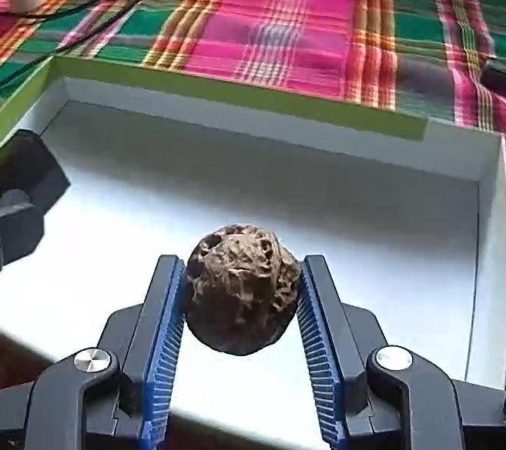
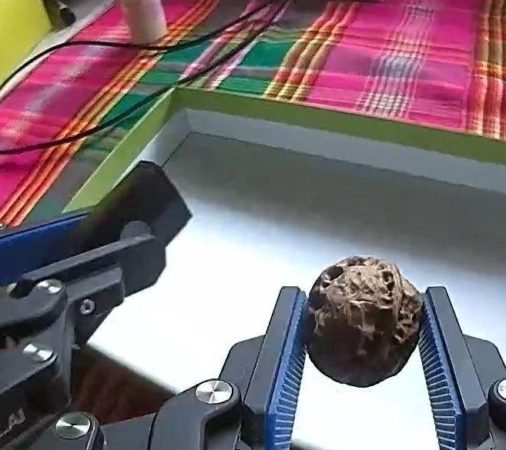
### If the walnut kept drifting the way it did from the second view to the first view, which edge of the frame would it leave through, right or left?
left

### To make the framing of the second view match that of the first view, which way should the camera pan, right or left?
right

